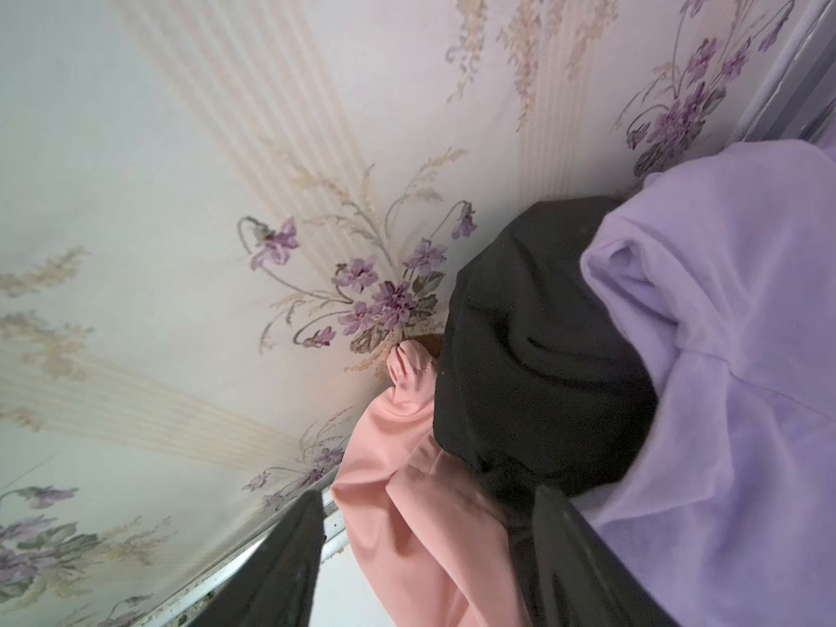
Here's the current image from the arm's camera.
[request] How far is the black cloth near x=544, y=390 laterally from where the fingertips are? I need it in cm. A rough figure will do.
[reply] 5 cm to the right
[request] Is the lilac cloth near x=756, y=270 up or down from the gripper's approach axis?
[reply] up
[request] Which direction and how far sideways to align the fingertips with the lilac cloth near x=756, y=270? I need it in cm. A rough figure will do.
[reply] 15 cm to the right
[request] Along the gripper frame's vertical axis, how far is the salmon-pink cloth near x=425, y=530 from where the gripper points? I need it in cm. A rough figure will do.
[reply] 8 cm down
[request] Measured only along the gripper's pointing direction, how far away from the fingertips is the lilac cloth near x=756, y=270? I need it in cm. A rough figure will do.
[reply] roughly 8 cm
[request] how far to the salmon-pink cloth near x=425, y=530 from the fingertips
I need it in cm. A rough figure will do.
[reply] roughly 9 cm
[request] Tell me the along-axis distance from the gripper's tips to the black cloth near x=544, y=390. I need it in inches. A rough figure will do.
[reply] roughly 2 in
